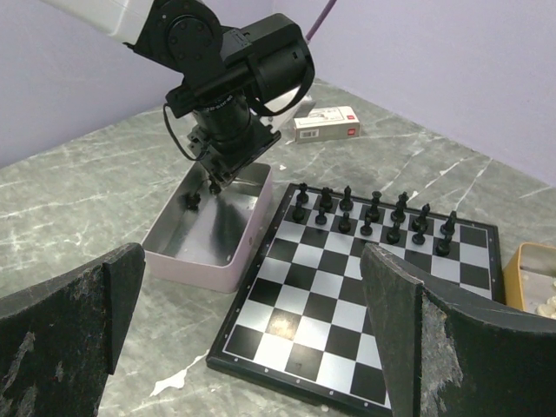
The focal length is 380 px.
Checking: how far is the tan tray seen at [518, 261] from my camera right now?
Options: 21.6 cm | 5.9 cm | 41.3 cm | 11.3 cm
41.3 cm

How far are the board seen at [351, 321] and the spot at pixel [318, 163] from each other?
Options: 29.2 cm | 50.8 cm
29.2 cm

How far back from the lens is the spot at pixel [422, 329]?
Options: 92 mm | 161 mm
92 mm

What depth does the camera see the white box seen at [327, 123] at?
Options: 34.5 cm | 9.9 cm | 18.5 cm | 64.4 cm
64.4 cm

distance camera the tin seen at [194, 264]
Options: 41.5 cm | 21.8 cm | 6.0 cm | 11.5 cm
41.5 cm

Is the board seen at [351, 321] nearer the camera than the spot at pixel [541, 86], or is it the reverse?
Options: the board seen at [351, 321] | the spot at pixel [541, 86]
the board seen at [351, 321]

